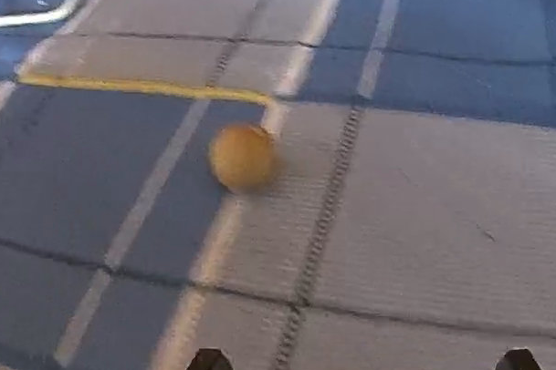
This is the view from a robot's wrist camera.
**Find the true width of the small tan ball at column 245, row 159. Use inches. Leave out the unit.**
1.0

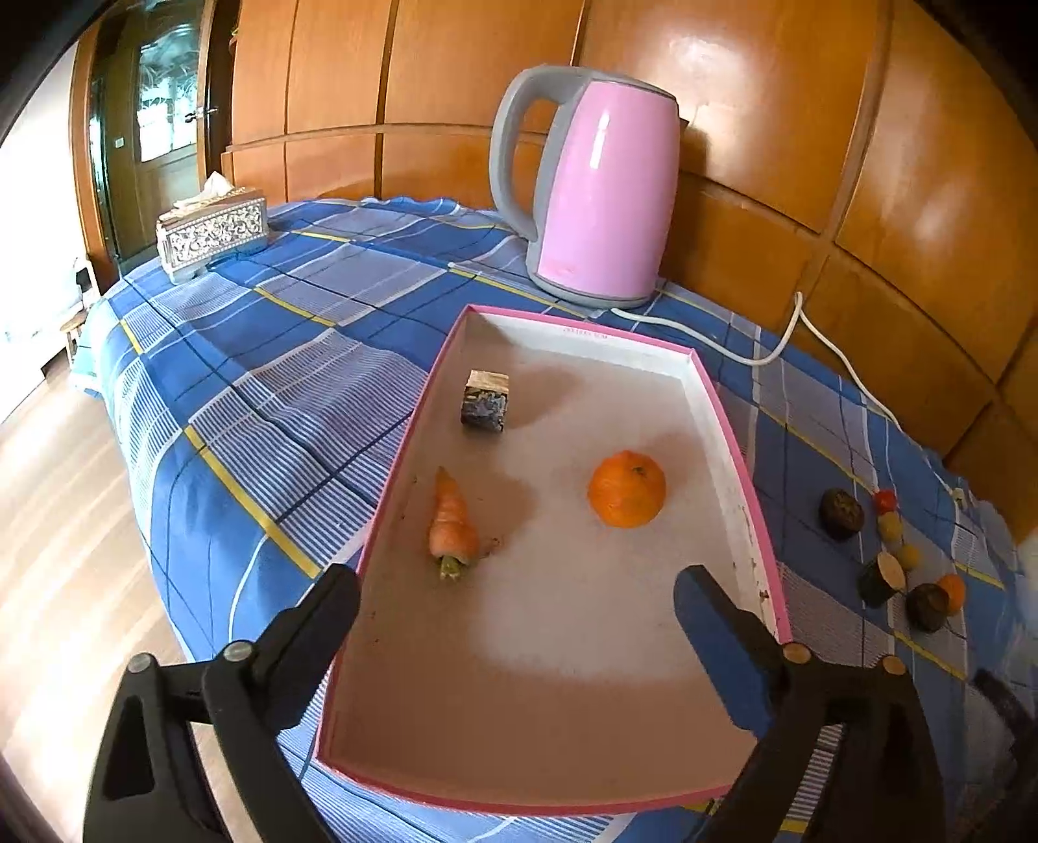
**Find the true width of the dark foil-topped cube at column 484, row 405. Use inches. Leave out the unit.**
0.9

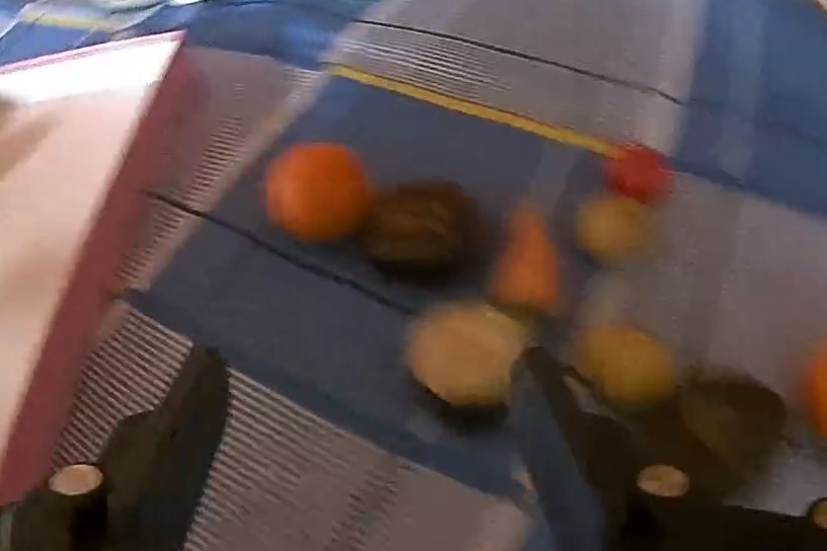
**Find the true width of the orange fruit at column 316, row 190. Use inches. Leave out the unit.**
1.6

